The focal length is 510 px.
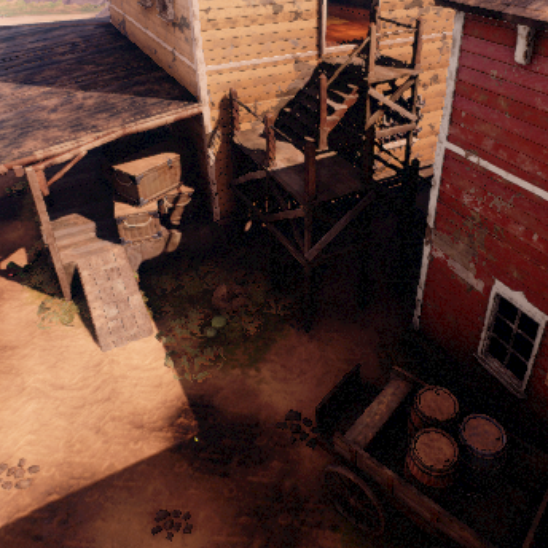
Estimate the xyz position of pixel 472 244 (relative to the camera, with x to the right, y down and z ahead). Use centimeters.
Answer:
(312, -49, 779)

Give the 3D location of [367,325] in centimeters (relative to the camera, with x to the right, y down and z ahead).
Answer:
(214, 109, 1171)

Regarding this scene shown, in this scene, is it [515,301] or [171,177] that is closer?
[515,301]

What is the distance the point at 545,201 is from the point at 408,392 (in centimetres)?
373

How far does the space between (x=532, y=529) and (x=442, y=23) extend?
1216 centimetres

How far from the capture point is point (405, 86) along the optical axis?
37.4 feet

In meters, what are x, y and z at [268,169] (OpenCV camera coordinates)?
(-0.10, -2.24, 10.58)

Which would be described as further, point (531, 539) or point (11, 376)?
point (11, 376)

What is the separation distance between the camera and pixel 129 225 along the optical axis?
492 inches

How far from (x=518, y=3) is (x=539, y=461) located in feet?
20.2

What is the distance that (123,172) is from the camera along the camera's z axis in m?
12.2

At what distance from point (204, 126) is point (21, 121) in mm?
4222

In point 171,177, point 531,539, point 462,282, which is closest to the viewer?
point 531,539

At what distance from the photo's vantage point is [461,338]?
8.89m

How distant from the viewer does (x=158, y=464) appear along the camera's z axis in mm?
9467

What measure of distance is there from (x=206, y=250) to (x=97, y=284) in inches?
115

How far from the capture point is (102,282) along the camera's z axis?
483 inches

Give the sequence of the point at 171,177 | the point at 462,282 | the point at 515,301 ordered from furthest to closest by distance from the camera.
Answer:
the point at 171,177
the point at 462,282
the point at 515,301

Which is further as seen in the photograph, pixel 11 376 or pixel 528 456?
pixel 11 376

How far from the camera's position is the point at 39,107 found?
12.6m

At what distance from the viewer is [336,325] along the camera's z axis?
11755 mm

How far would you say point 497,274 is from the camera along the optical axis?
24.7 feet

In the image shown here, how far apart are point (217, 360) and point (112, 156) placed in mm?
7337
